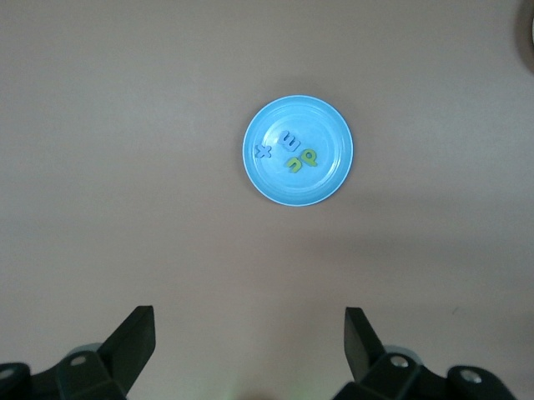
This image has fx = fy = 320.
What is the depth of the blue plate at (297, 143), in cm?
57.7
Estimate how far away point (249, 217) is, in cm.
63.3
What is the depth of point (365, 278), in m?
0.646
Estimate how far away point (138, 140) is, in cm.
61.6
